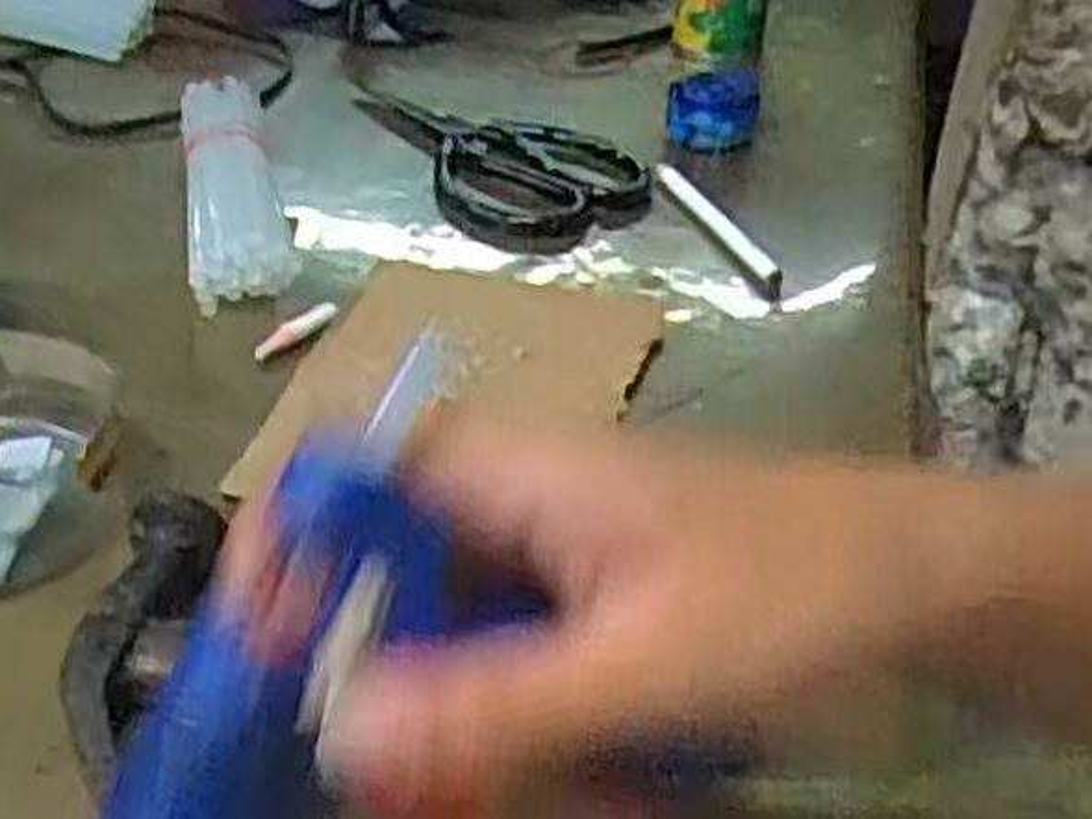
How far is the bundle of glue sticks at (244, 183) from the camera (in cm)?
65.0
